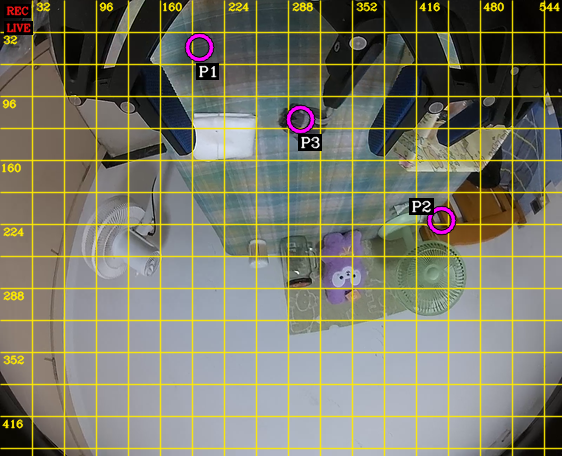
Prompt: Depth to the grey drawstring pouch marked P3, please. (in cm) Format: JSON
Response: {"value_cm": 25.3}

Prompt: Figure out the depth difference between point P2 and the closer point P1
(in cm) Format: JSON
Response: {"value_cm": 58.6}

